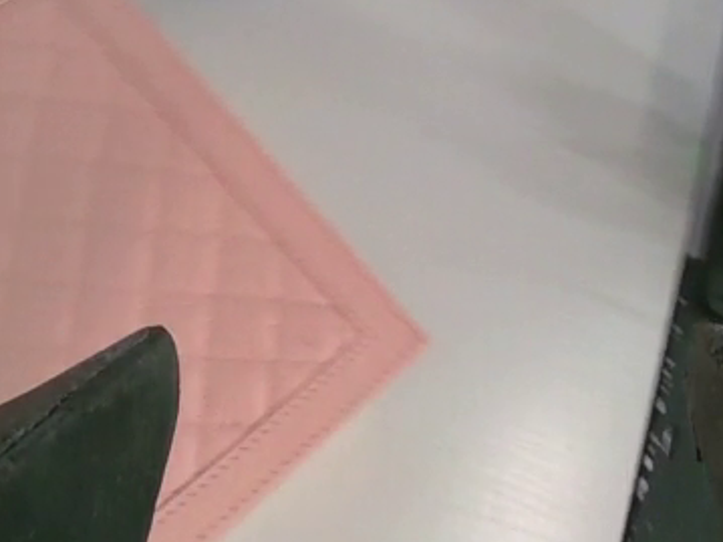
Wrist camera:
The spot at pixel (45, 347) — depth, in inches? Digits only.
12.2

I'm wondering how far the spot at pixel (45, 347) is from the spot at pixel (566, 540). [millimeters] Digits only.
273

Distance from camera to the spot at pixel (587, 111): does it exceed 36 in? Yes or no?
no

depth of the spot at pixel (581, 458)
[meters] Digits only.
0.455

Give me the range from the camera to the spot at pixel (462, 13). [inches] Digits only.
21.0

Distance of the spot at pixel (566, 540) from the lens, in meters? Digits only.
0.439

